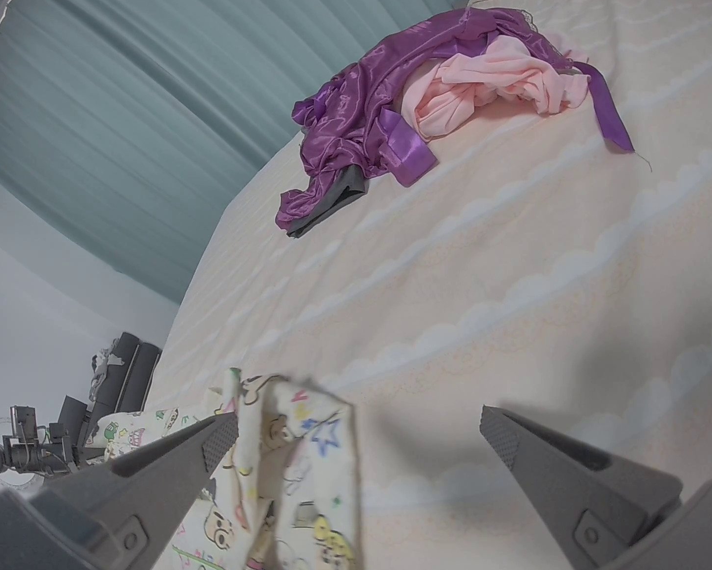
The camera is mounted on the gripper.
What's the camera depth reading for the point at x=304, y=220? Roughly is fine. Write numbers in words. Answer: Three hundred forty-one millimetres
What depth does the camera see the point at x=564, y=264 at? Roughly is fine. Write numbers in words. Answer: One hundred twelve millimetres
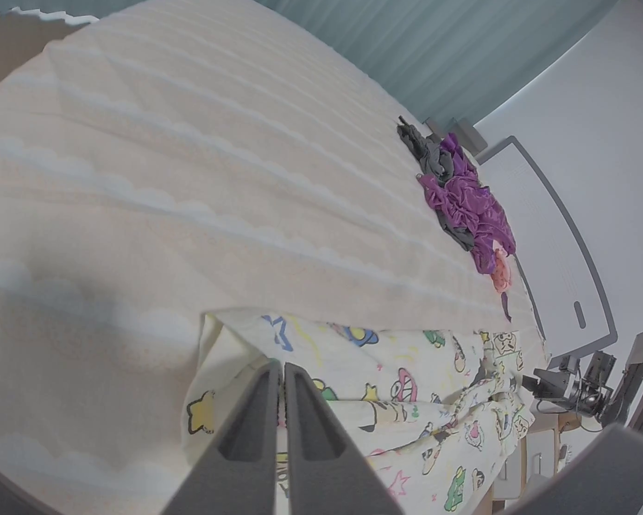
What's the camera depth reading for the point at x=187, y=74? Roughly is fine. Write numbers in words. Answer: One hundred ninety-six millimetres
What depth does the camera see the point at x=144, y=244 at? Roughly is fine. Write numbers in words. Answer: One hundred fourteen millimetres
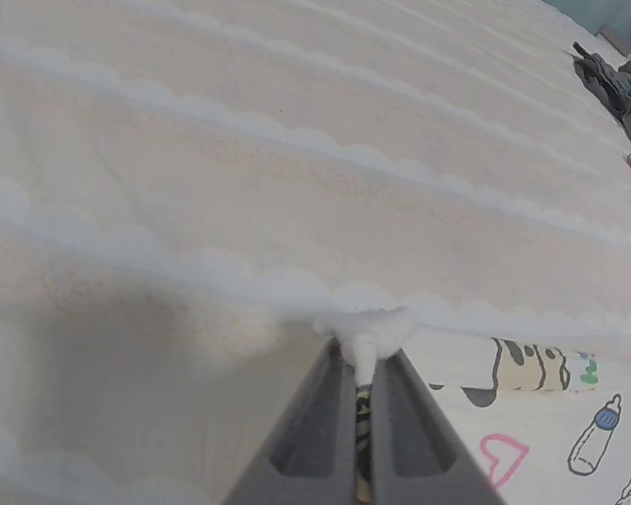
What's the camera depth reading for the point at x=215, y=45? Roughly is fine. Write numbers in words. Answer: One hundred eighty-two millimetres
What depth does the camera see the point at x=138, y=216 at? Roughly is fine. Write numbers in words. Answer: One hundred twenty-eight millimetres
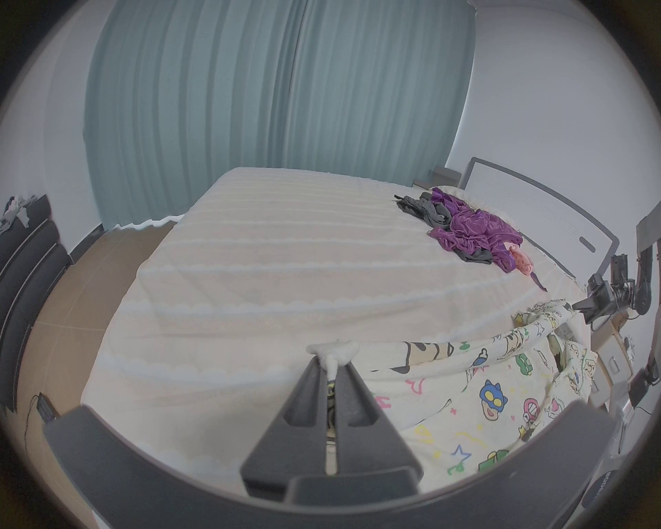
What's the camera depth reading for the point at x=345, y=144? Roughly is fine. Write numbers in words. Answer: One thousand two hundred fourteen millimetres
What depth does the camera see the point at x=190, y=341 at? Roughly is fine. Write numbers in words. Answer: One hundred forty-six millimetres
